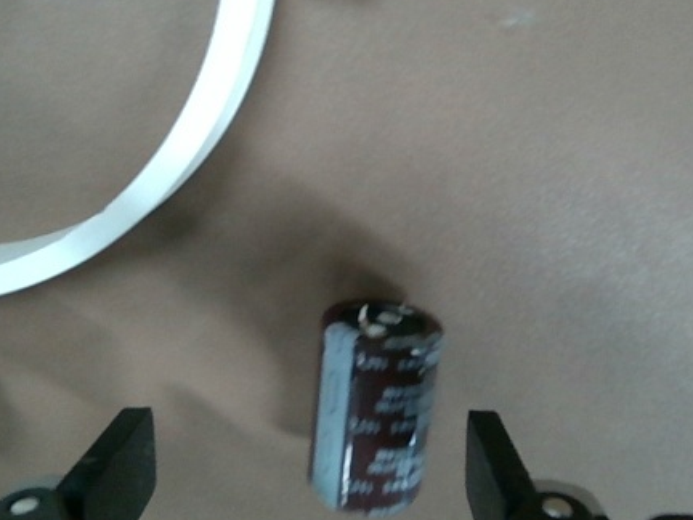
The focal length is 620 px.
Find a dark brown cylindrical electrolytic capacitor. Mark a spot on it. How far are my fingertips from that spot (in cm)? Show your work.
Where the fingertips would meet: pixel (309, 452), depth ≈ 16.4 cm
Dark brown cylindrical electrolytic capacitor: pixel (380, 345), depth ≈ 14.5 cm
Ahead = object depth - fingertip depth = 14.5 - 16.4 = -1.9 cm
Right of the fingertips ≈ 1.8 cm
Down from the fingertips ≈ -3.2 cm
Distance = sqrt(ahead^2 + right^2 + down^2) = sqrt((-1.9)^2 + 1.8^2 + (-3.2)^2) = 4.1 cm
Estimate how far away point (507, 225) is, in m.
0.164
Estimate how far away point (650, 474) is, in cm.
18.4
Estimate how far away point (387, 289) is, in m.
0.167
